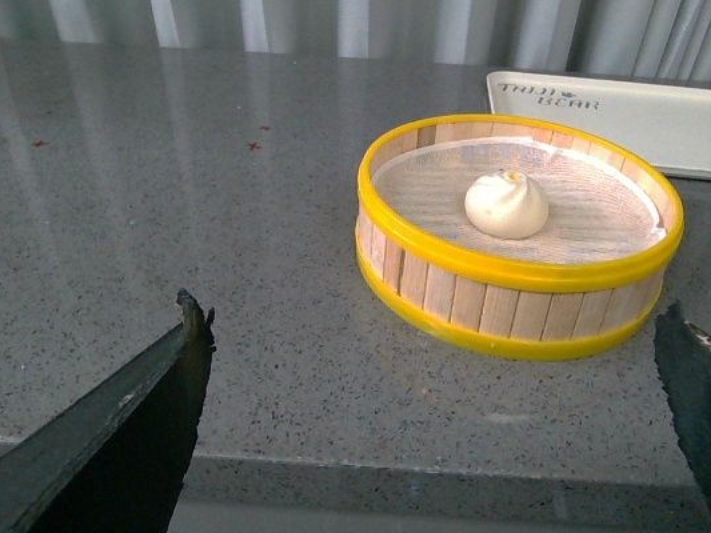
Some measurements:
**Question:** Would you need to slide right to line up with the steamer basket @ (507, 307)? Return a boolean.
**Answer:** true

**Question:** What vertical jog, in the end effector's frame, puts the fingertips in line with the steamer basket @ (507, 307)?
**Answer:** 117 mm down

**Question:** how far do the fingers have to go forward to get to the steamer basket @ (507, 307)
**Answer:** 152 mm

